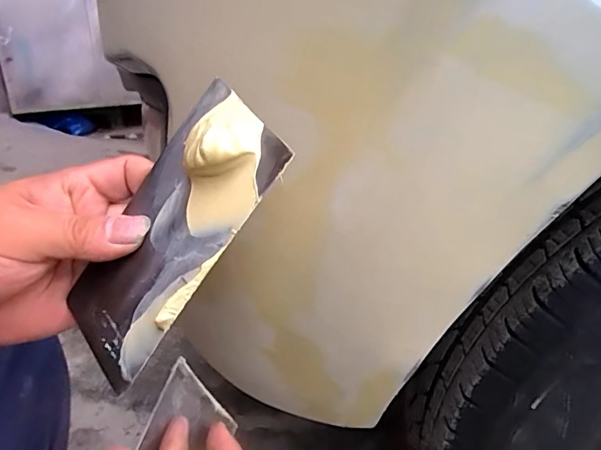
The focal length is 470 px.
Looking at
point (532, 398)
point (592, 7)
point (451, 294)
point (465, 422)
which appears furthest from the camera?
point (465, 422)

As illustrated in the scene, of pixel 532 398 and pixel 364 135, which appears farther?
pixel 532 398

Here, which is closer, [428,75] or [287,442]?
[428,75]

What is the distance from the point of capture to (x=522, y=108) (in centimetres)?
23.4

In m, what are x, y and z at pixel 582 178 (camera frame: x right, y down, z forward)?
(0.136, -0.023, 0.228)

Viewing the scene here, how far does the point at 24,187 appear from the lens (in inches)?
8.94

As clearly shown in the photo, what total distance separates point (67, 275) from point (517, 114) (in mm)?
243

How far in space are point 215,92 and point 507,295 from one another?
241 mm

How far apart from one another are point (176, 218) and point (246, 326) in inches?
5.90

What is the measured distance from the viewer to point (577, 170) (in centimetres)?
22.8

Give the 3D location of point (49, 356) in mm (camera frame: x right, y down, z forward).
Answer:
(-205, 107, 385)

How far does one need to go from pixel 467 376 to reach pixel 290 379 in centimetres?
13.1

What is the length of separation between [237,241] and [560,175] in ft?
0.620

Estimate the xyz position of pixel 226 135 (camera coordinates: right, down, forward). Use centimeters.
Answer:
(-3.2, -3.9, 20.7)

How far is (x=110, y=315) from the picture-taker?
221 millimetres

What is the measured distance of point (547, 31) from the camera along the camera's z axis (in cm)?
22.1

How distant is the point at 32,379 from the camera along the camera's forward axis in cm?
37.2

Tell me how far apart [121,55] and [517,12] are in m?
0.236

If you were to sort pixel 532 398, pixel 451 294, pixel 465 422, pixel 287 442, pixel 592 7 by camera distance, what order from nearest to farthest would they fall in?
pixel 592 7 < pixel 451 294 < pixel 532 398 < pixel 465 422 < pixel 287 442

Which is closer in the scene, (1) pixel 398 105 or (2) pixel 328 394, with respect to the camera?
(1) pixel 398 105

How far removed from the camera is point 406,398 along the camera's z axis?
1.451 feet

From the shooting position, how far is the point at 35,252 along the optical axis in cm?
21.0

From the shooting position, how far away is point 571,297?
11.75 inches
